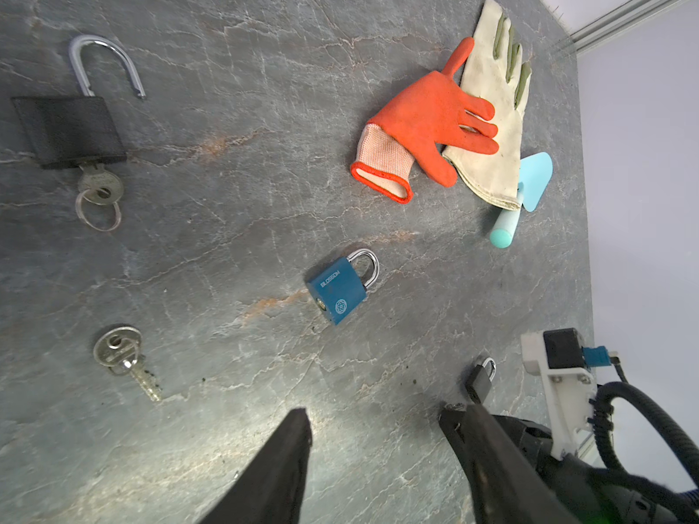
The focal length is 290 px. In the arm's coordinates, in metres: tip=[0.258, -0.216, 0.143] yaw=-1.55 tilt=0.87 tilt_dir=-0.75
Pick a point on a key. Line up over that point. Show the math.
Key: at (98, 180)
Spot straight below the gripper: (252, 360)
Gap right in the picture: about -0.080 m
Gap up in the picture: about 0.094 m
Picture right, in the arm's axes = (cos(yaw), sin(yaw)) = (cos(-1.55), sin(-1.55)) = (0.021, -1.000)
Picture up, in the arm's axes = (-sin(yaw), cos(yaw)) = (1.000, 0.021)
Move = gap right * picture right + gap up * picture up = -0.080 * (0.021, -1.000) + 0.094 * (1.000, 0.021) = (0.092, 0.082) m
Target = tip + move = (0.258, -0.216) + (0.092, 0.082) = (0.350, -0.134) m
Distance to move = sqrt(0.092^2 + 0.082^2) = 0.123 m
Lined up before the move (within 0.02 m)? 0.123 >= 0.02, so no
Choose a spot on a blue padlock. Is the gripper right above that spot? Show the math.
Blue padlock: at (337, 288)
Spot straight below the gripper: (252, 360)
Gap right in the picture: about 0.054 m
Gap up in the picture: about 0.044 m
Picture right, in the arm's axes = (cos(yaw), sin(yaw)) = (cos(-1.55), sin(-1.55)) = (0.021, -1.000)
Picture up, in the arm's axes = (-sin(yaw), cos(yaw)) = (1.000, 0.021)
Move = gap right * picture right + gap up * picture up = 0.054 * (0.021, -1.000) + 0.044 * (1.000, 0.021) = (0.045, -0.053) m
Target = tip + move = (0.258, -0.216) + (0.045, -0.053) = (0.303, -0.269) m
Distance to move = sqrt(0.045^2 + (-0.053)^2) = 0.070 m
Lined up (within 0.02 m)? 0.070 >= 0.02, so no
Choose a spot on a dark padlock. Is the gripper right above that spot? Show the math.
Dark padlock: at (479, 383)
Spot straight below the gripper: (252, 360)
Gap right in the picture: about 0.241 m
Gap up in the picture: about -0.053 m
Picture right, in the arm's axes = (cos(yaw), sin(yaw)) = (cos(-1.55), sin(-1.55)) = (0.021, -1.000)
Picture up, in the arm's axes = (-sin(yaw), cos(yaw)) = (1.000, 0.021)
Move = gap right * picture right + gap up * picture up = 0.241 * (0.021, -1.000) + (-0.053) * (1.000, 0.021) = (-0.048, -0.242) m
Target = tip + move = (0.258, -0.216) + (-0.048, -0.242) = (0.210, -0.458) m
Distance to move = sqrt((-0.048)^2 + (-0.242)^2) = 0.247 m
Lined up (within 0.02 m)? 0.247 >= 0.02, so no
